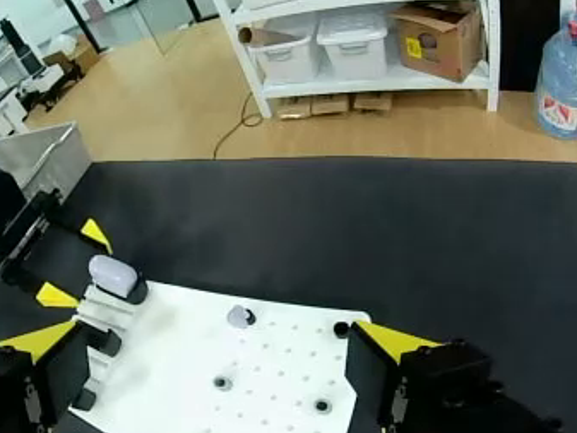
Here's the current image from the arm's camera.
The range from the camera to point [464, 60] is 1329 mm.
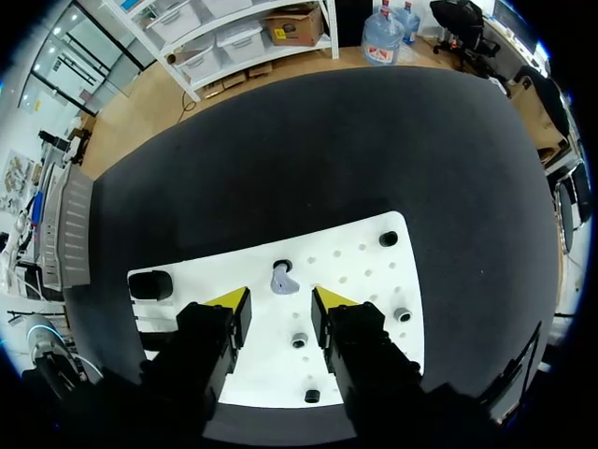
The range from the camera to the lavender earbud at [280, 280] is 117 mm.
